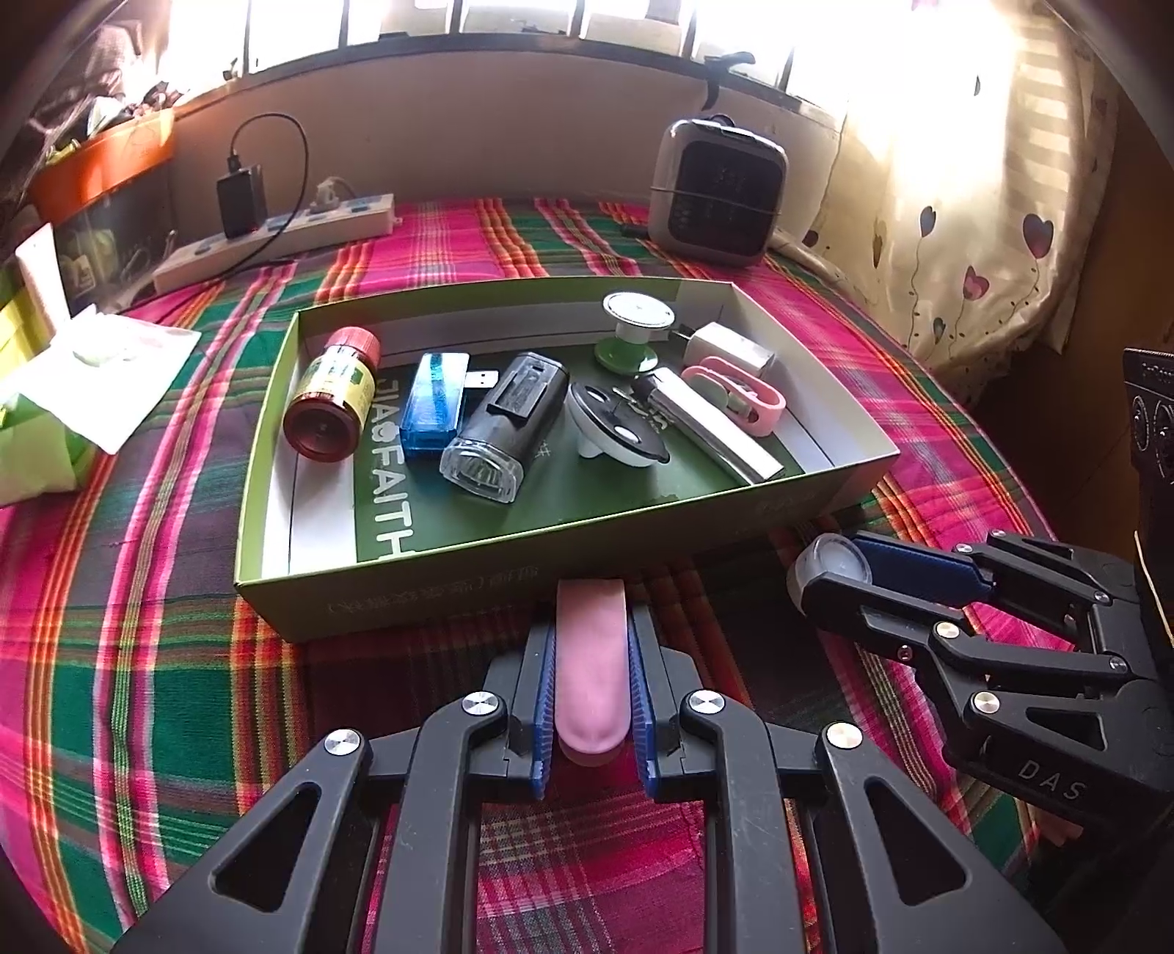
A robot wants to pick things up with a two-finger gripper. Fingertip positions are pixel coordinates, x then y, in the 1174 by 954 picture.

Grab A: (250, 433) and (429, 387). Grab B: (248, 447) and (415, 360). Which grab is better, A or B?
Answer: A

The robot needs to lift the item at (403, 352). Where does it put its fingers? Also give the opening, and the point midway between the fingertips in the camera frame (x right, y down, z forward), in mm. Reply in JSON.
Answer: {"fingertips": [[642, 499], [713, 613]], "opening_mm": 48, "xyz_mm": [30, 18, 147]}

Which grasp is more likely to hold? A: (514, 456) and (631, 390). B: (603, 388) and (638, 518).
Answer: B

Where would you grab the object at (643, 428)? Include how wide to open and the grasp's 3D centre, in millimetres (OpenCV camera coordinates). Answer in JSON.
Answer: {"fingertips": [[566, 485], [658, 420]], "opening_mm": 58, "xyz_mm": [12, -20, 177]}

